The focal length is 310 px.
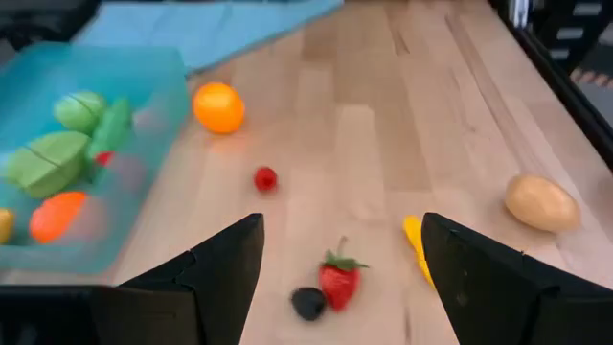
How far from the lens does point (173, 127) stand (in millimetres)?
359

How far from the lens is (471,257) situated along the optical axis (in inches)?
2.94

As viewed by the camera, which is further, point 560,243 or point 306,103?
point 306,103

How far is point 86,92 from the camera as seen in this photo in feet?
1.150

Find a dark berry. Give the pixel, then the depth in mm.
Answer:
[306, 302], 232 mm

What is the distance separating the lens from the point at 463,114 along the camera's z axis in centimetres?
37.8

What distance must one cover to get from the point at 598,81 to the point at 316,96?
7.375 ft

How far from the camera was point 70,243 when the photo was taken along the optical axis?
8.52 inches

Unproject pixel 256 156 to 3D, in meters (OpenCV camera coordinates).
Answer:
(-0.059, -0.021, 0.342)

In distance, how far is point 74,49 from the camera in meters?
0.368

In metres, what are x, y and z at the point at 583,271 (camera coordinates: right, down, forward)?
(0.229, 0.080, 0.256)

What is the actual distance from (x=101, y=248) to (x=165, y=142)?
5.23 inches

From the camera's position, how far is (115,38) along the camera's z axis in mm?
504

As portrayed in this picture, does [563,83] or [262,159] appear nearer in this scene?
[262,159]

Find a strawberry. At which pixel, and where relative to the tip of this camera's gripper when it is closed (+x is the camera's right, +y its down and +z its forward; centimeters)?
[337,281], offset (1.1, 6.0, 12.1)

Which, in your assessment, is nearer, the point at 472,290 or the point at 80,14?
the point at 472,290

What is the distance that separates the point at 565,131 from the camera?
0.358m

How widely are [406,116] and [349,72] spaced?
11.3 cm

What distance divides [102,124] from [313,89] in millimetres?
250
